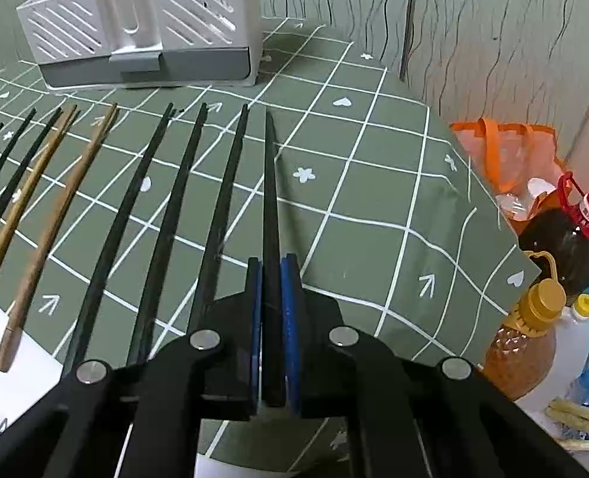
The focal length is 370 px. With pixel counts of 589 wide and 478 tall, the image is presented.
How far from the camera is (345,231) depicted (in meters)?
0.208

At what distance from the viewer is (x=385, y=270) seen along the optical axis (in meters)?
0.192

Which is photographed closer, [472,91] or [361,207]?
[361,207]

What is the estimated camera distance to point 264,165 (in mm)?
239

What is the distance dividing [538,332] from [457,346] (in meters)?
0.197

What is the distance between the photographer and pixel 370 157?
0.245 m

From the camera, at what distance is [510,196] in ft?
1.825

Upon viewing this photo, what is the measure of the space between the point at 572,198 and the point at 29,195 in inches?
26.39

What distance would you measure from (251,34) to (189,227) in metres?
0.182

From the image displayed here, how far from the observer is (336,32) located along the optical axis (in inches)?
15.08

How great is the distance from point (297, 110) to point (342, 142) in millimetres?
54

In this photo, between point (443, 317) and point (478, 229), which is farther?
point (478, 229)

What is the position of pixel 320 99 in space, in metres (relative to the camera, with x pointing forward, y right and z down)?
(0.295, 0.023, -0.118)

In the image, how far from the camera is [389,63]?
658 mm

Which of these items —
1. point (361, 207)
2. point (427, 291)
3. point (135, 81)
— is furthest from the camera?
point (135, 81)

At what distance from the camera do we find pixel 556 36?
18.45 inches

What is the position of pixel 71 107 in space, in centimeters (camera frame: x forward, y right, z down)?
(29.1, -21.9, -12.2)

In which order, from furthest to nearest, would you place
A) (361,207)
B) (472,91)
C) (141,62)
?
(472,91)
(141,62)
(361,207)

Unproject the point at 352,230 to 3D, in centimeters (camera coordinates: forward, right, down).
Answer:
(20.8, 3.3, -0.5)

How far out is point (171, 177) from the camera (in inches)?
9.19

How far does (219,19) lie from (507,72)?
591 mm

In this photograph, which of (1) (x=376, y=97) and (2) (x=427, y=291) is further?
(1) (x=376, y=97)

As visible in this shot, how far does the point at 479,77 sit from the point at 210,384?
2.408 ft
